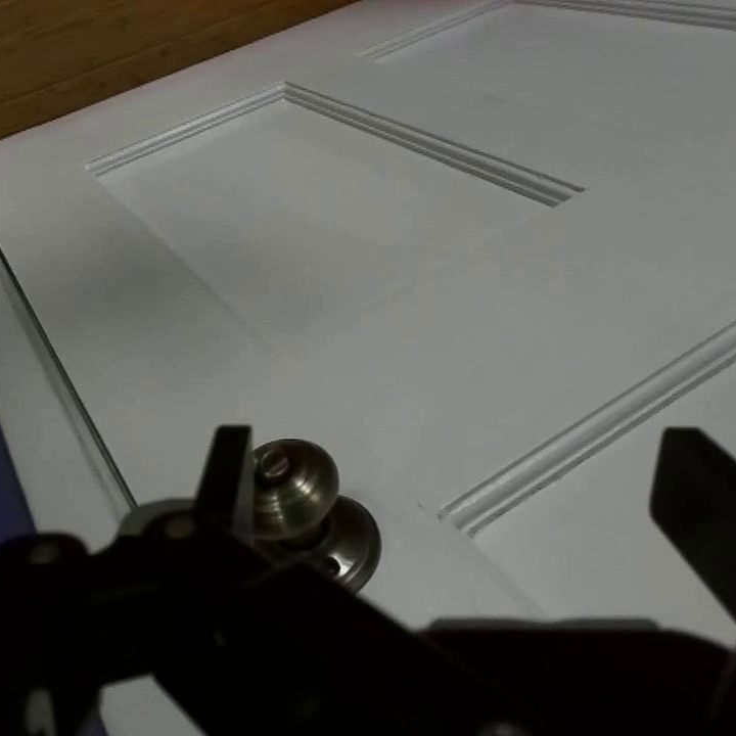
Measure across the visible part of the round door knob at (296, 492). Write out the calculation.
True span ≈ 4.4 cm
Edges: (296, 440), (296, 537)
Span in the image = 537 − 440 = 97 px
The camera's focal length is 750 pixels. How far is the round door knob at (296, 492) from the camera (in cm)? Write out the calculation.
Distance = focal length × true span / span in the image = 750 × 4.4 / 97 = 34.0 cm
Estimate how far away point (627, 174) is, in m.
0.59
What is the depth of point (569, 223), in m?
0.55
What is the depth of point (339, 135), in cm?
81.5
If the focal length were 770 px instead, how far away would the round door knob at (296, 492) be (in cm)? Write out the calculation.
Distance = focal length × true span / span in the image = 770 × 4.4 / 97 = 34.9 cm
